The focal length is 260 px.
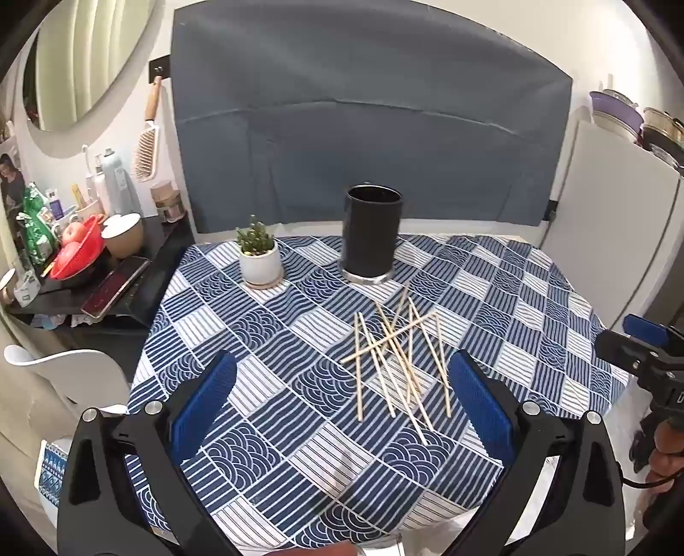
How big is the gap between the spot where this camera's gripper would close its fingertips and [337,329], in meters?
0.29

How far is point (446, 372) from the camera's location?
0.35 metres

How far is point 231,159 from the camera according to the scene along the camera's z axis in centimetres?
53.5

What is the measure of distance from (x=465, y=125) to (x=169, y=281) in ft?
2.66

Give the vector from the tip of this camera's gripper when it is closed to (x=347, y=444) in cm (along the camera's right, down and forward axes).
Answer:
(0.8, 16.3, 13.9)

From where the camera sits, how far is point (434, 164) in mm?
616

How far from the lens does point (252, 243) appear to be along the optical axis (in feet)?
1.43

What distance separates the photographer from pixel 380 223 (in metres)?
0.43

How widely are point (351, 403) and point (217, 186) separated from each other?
0.56 m

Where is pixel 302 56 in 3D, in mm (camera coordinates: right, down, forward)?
(-83, -475, 408)

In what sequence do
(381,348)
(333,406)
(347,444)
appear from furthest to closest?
1. (381,348)
2. (333,406)
3. (347,444)

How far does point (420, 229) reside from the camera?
73.8cm

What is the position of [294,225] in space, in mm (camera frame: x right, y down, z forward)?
(-122, -141, 676)

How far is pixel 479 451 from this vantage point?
251 millimetres

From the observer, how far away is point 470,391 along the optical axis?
0.287ft

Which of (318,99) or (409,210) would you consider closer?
(318,99)

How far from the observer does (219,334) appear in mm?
388

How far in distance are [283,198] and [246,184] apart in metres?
0.10

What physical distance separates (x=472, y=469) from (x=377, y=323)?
27.4 cm

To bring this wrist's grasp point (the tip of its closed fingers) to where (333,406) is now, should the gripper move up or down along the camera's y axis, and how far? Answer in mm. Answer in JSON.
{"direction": "down", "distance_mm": 129}

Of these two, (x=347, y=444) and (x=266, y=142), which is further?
(x=266, y=142)

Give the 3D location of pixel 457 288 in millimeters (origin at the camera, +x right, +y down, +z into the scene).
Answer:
(241, 19, 509)

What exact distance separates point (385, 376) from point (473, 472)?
0.19 meters

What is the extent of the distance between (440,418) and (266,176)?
1.972 feet

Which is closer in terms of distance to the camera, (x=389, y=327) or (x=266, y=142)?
(x=389, y=327)

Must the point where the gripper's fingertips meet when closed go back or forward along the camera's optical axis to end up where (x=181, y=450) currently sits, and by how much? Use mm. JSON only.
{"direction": "back", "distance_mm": 74}

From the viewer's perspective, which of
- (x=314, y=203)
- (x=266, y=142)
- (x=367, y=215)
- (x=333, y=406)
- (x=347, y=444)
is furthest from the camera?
(x=314, y=203)
